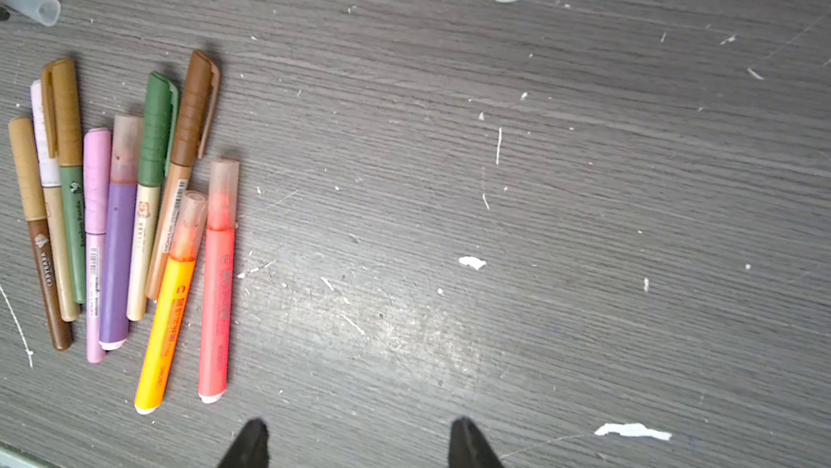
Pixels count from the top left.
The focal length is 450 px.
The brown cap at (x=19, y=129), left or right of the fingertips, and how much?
Left: 21.4 centimeters.

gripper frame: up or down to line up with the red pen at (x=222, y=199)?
Down.

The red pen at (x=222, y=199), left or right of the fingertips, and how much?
Left: 8.3 centimeters.

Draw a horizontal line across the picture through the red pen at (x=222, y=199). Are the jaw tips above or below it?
Below.

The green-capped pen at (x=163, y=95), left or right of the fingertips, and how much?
Left: 11.6 centimeters.

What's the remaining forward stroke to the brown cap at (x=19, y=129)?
19.3 centimeters.

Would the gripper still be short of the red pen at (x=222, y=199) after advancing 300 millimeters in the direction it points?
No.

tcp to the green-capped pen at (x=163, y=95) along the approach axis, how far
18.0 centimeters.

